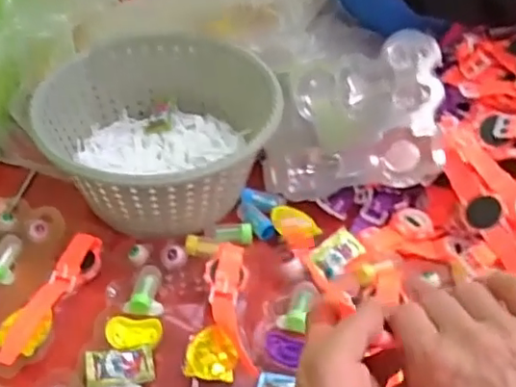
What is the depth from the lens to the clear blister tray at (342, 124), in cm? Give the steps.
Edge pixels: (262, 162), (443, 162)
Physical size across the line of sight: about 17.7 cm
Apparent size = 443 - 262 = 181 px
Focal length: about 600 px
Depth = focal length * physical size / apparent size = 600 * 17.7 / 181 = 58.7 cm
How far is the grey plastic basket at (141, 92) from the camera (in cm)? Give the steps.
Edge pixels: (28, 115), (282, 115)
Physical size across the line of sight: about 25.4 cm
Apparent size = 282 - 28 = 254 px
Depth = focal length * physical size / apparent size = 600 * 25.4 / 254 = 60.0 cm
